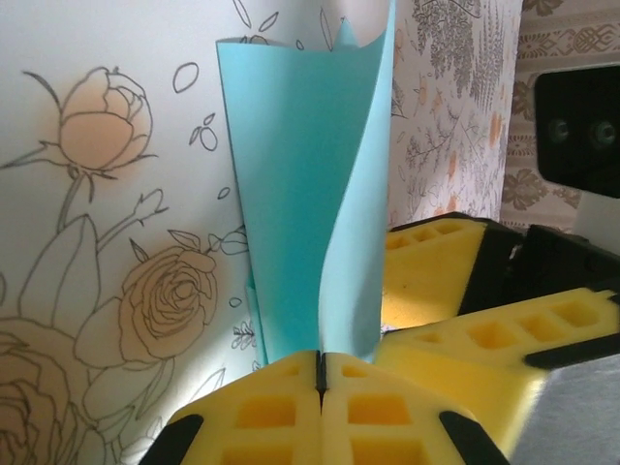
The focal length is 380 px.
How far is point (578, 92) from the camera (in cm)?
12.4
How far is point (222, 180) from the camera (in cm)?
9.2
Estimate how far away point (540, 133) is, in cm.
14.4
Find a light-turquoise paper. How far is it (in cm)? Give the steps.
Location: (308, 111)
Endpoints: (238, 186), (386, 179)
Span in pixels = sqrt((386 - 238)**2 + (186 - 179)**2) = 148 px
Real span ~ 4.3 cm
Distance = focal length * real span / span in pixels = 380 * 4.3 / 148 = 11.0 cm
